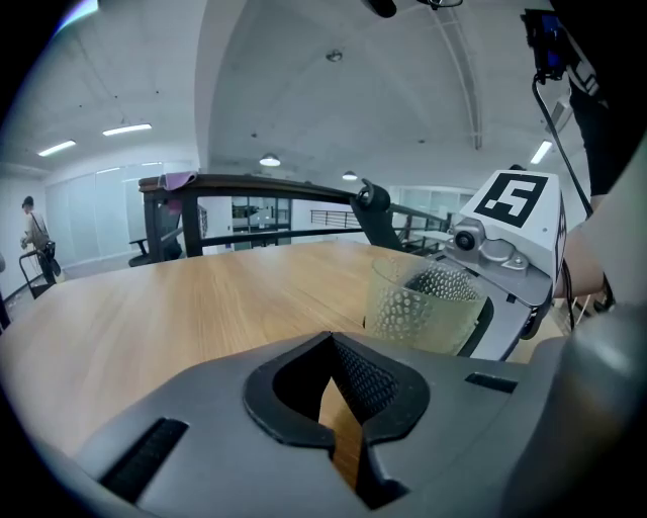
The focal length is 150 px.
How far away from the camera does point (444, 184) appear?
4140 millimetres

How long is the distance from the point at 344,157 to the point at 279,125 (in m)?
2.353

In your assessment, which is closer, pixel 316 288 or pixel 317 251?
pixel 316 288

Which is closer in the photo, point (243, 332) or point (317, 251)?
point (243, 332)

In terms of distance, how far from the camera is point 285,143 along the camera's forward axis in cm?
369.9

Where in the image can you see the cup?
(420, 303)

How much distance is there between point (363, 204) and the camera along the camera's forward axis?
2.473 feet

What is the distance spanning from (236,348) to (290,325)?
6.8 cm

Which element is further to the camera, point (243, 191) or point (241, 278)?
point (243, 191)

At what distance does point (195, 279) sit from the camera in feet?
0.838

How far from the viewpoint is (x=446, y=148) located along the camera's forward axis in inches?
119.88

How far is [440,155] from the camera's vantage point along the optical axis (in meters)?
3.389

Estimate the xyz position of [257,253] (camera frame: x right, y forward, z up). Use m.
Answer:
(-0.220, 0.460, 0.015)

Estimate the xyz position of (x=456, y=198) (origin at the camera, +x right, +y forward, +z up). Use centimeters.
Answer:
(449.3, 415.2, 205.6)

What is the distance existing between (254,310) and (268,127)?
14.800 ft

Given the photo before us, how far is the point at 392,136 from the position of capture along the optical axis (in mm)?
3194

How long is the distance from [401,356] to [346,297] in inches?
7.11

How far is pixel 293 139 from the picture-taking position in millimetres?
3538

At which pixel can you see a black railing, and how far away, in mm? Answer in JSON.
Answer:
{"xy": [262, 186], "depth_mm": 567}
